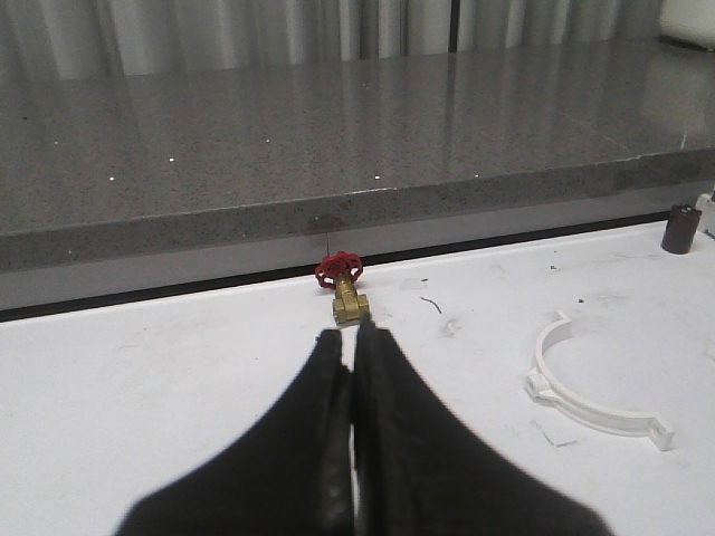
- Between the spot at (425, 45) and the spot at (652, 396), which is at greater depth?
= spot at (425, 45)
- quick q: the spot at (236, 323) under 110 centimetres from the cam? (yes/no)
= yes
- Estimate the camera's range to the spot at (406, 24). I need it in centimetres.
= 117.2
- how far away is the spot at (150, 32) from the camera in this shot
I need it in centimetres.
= 105.2
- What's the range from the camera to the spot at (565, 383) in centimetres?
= 46.4
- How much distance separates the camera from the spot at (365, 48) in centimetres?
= 117.2
